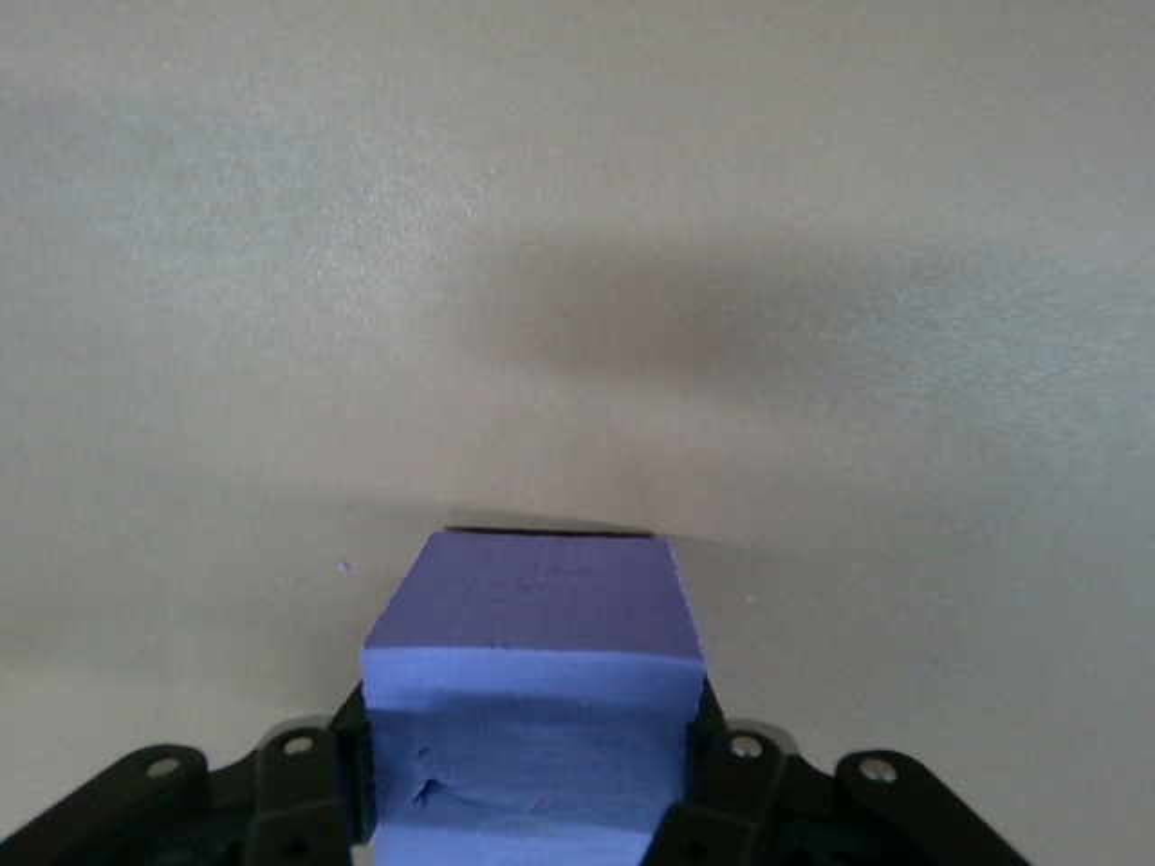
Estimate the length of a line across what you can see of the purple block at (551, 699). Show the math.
Actual size ≈ 5.8 cm
Edges: (367, 699), (699, 699)
Apparent size = 699 - 367 = 332 px
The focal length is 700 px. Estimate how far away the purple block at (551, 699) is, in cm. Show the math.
Distance from the camera = focal length × actual size / apparent size = 700 × 5.8 / 332 = 12.2 cm
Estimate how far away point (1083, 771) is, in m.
0.20
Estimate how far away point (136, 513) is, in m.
0.18
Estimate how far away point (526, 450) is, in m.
0.18
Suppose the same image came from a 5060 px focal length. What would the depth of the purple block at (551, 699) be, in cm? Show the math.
Distance from the camera = focal length × actual size / apparent size = 5060 × 5.8 / 332 = 88.4 cm
